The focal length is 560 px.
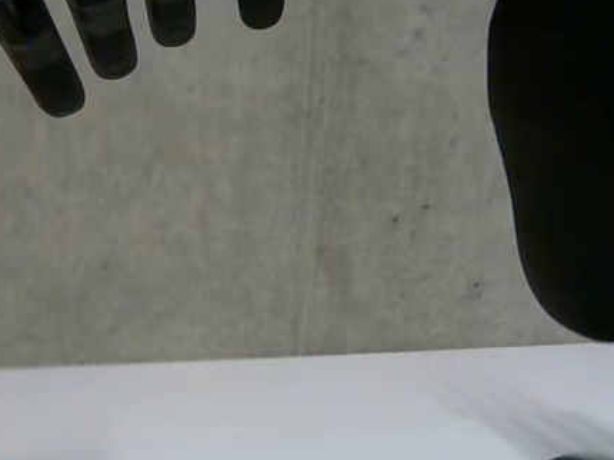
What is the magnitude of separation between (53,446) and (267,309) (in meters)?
0.264

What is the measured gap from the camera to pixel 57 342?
53.3 cm

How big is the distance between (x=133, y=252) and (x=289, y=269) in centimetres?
16.2

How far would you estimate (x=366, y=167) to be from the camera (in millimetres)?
610

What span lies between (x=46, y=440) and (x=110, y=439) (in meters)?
0.045

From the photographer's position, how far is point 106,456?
1.215ft

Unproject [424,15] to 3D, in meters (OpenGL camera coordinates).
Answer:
(0.125, 0.230, -0.608)

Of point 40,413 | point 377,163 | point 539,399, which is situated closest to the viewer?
point 40,413

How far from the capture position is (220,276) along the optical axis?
57.5 centimetres

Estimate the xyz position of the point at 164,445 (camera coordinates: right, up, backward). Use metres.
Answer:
(-0.101, -0.153, -0.391)

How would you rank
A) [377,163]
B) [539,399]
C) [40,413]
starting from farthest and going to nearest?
[377,163] → [539,399] → [40,413]

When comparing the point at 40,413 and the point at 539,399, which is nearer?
the point at 40,413

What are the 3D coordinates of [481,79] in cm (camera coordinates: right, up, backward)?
(19.5, 16.9, -64.0)

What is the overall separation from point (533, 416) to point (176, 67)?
45.0 centimetres

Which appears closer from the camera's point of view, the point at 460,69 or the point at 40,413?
the point at 40,413

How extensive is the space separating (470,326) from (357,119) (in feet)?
0.931

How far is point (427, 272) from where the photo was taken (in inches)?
25.61

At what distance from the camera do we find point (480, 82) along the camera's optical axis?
0.640 m

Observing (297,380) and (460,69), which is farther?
(460,69)

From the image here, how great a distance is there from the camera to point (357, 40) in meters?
0.588

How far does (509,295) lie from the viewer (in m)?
0.690

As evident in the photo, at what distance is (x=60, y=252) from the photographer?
0.523 meters

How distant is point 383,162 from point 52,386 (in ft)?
1.304
